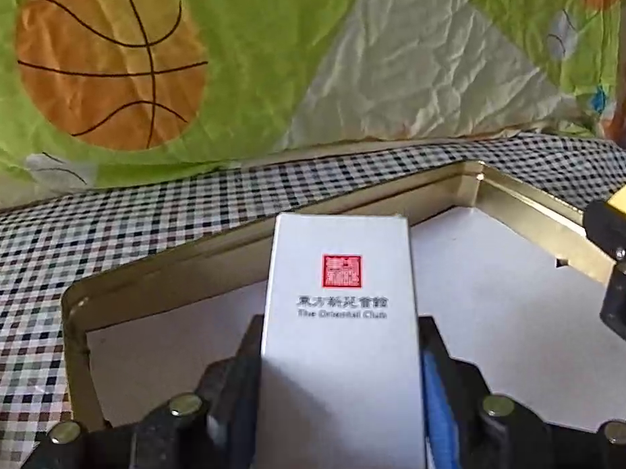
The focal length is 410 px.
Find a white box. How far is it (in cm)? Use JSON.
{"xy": [340, 363], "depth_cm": 9.9}
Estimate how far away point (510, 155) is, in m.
0.42
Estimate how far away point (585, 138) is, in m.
0.48
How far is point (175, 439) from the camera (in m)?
0.07
